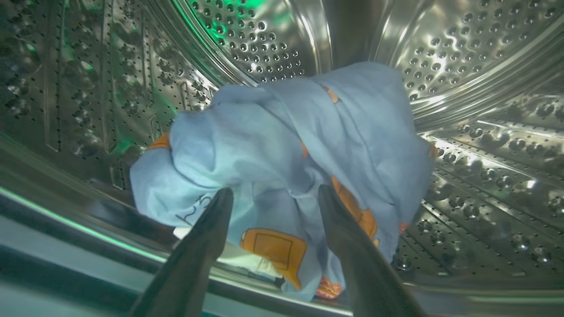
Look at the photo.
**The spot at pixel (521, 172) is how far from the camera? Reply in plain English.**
The depth is 18.6 centimeters.

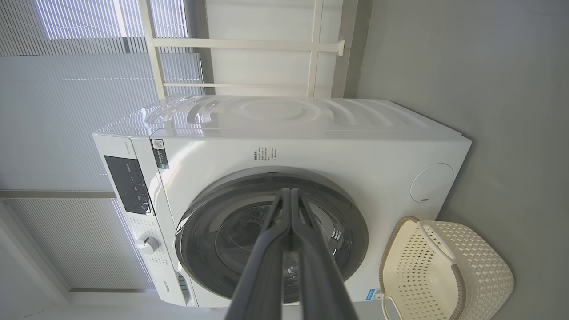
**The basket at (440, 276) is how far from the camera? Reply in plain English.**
The depth is 54.6 centimeters.

